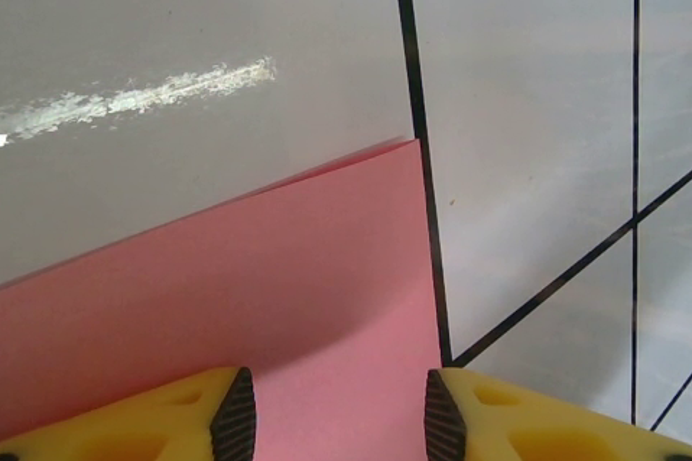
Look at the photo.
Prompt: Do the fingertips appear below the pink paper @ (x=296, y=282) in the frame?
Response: yes

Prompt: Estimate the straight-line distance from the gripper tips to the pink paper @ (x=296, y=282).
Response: 20 millimetres

